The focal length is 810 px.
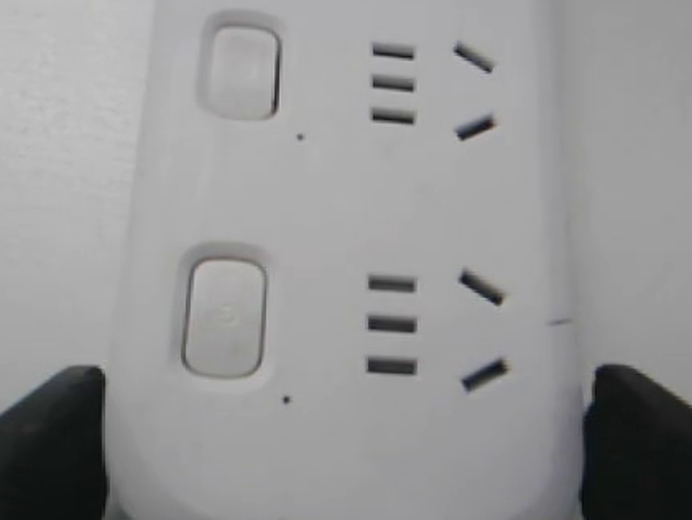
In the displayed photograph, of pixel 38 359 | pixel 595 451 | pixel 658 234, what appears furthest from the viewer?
pixel 658 234

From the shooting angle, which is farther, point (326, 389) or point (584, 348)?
point (584, 348)

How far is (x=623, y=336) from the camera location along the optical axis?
158mm

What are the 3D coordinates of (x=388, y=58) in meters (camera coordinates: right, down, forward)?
(0.007, -0.033, 0.132)

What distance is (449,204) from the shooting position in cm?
12.4

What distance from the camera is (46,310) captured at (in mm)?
145

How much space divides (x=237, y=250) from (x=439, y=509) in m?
0.04

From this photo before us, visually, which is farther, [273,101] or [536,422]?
[273,101]

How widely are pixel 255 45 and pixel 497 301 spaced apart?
2.19 inches

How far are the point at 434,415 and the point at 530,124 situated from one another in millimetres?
50

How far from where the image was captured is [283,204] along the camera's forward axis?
120 millimetres

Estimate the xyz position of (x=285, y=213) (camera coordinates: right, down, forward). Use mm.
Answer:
(-9, -7, 120)

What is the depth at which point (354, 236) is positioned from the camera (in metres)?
0.12

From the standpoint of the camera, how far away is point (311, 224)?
12.0 cm

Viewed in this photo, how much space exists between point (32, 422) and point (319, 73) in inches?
2.61

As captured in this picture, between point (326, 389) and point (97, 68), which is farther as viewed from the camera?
point (97, 68)

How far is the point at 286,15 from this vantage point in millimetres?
131

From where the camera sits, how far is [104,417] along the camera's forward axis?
0.363 ft

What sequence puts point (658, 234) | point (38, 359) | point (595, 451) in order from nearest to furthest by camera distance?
1. point (595, 451)
2. point (38, 359)
3. point (658, 234)

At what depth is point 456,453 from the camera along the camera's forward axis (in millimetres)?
112

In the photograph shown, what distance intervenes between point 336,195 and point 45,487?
5.6cm

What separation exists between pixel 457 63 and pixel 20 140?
0.275ft

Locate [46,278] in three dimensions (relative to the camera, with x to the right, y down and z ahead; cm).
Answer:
(-5.4, 0.3, 14.6)
